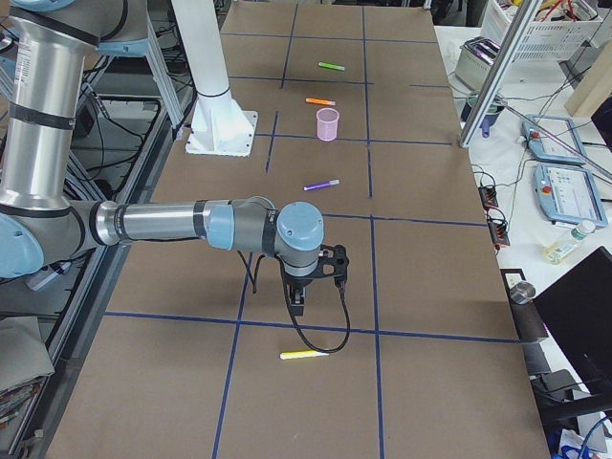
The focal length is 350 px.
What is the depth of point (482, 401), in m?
0.91
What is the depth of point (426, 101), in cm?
162.7
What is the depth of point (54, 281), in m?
1.88
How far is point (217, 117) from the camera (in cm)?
134.4
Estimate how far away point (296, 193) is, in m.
1.30
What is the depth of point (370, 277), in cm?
110.8
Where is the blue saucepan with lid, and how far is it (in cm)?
(496, 105), 162.1 cm
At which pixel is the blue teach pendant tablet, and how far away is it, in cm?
(550, 139), 150.9 cm
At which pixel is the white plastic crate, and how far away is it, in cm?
(558, 30), 184.2 cm
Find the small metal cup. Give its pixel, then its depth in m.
(522, 293), 1.087 m
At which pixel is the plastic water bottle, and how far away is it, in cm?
(565, 243), 118.0 cm
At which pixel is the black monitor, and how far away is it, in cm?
(576, 310), 85.8 cm
